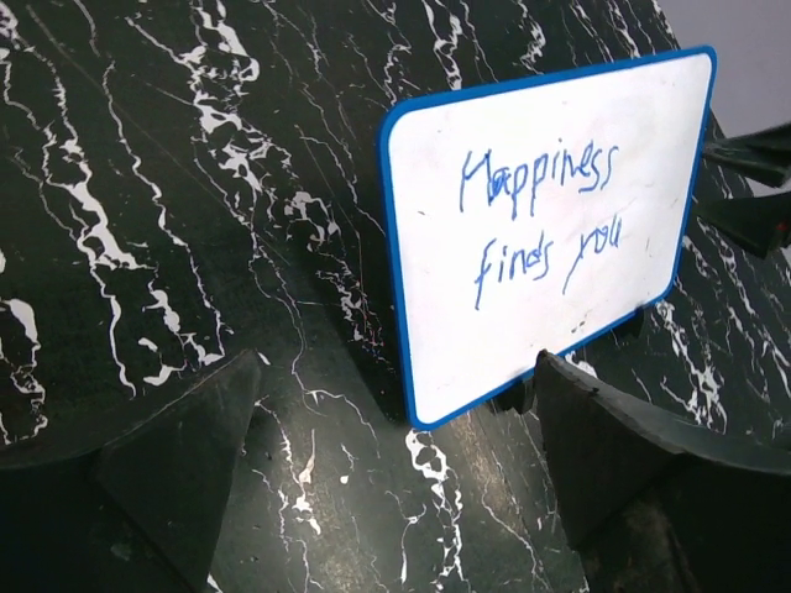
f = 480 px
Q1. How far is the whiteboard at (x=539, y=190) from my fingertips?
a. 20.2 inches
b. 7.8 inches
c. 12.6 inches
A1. b. 7.8 inches

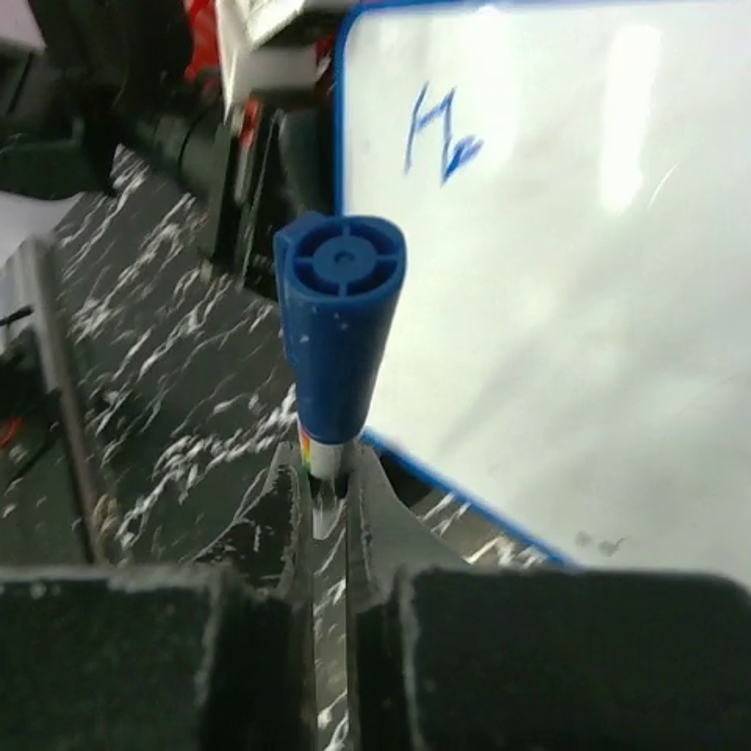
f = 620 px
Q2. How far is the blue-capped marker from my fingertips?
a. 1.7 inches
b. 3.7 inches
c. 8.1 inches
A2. b. 3.7 inches

